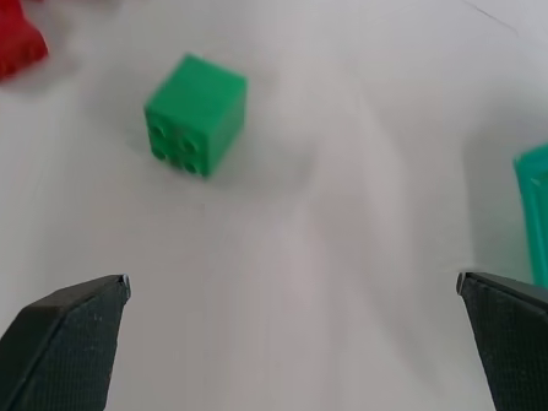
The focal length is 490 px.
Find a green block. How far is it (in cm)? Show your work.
Location: (195, 114)
Edges: (172, 163), (216, 65)
Size in pixels = √((216 − 172)² + (163 − 65)²) = 107 px
Real size ≈ 4.7 cm
Distance from the camera = focal length × real size / size in pixels = 490 × 4.7 / 107 = 21.5 cm
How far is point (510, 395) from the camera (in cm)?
8.3
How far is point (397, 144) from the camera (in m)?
0.25
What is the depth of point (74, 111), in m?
0.23
